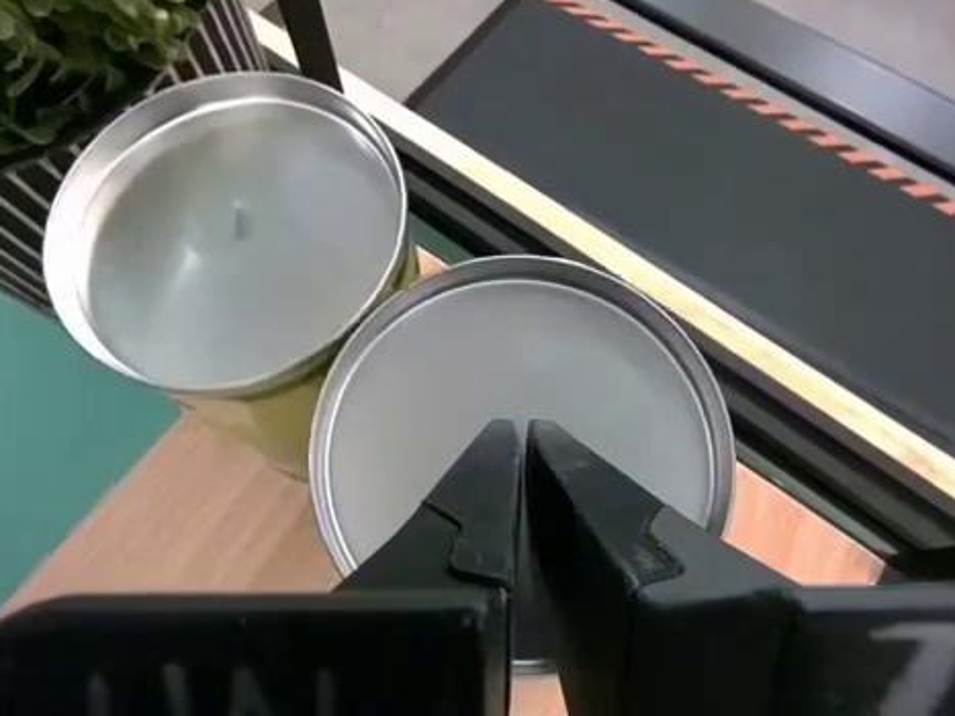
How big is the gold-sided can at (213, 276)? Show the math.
Physical size ≈ 6.4 cm
Edge pixels: (151, 386), (322, 86)
Size in the image = √((322 − 151)² + (386 − 86)²) = 345 px
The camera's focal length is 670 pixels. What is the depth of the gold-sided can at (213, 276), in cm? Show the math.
Depth = focal length × physical size ÷ size in the image = 670 × 6.4 ÷ 345 = 12.4 cm
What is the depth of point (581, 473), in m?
0.09
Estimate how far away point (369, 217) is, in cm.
12.1
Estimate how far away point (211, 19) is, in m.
0.17
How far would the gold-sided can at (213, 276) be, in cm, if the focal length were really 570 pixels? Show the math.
Depth = focal length × physical size ÷ size in the image = 570 × 6.4 ÷ 345 = 10.6 cm
